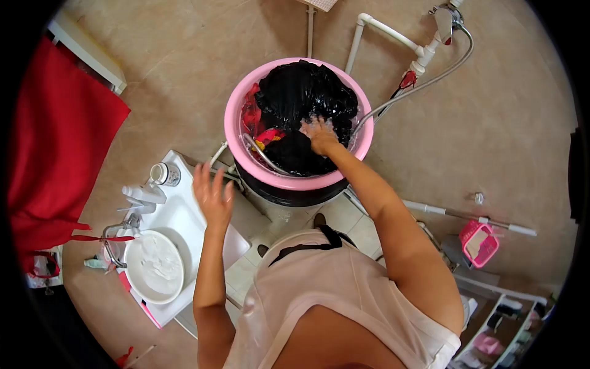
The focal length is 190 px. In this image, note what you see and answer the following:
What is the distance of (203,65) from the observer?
0.480m

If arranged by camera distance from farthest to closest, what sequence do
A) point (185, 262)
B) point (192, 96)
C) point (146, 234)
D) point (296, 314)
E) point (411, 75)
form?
1. point (185, 262)
2. point (146, 234)
3. point (192, 96)
4. point (411, 75)
5. point (296, 314)

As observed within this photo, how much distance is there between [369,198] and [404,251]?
16.3cm

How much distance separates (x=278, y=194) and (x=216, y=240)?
11.54 inches

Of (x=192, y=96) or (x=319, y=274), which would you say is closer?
(x=319, y=274)

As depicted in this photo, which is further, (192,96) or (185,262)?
(185,262)

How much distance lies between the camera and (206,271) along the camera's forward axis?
36.8 cm

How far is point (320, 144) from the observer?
51.9cm

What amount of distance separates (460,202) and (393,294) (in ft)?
3.289

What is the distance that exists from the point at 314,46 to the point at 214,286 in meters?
1.033

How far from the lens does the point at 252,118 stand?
53.9cm

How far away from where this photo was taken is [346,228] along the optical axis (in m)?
1.434

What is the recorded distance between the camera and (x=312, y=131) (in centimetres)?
57.9

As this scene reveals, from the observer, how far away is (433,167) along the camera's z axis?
80.1 cm

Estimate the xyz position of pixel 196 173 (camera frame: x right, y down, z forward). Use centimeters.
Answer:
(-22.8, -0.3, 39.3)

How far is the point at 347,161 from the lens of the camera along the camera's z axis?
449 mm

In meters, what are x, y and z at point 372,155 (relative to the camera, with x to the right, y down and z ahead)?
(0.550, -0.133, 1.268)

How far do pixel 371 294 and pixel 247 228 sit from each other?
1.153 metres

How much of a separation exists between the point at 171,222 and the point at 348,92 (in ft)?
3.182

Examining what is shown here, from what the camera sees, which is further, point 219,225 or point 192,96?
point 192,96

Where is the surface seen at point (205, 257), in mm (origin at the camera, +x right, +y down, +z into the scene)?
(-214, 198, 382)

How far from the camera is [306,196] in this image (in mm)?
658

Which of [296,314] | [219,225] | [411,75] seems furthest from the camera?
[411,75]
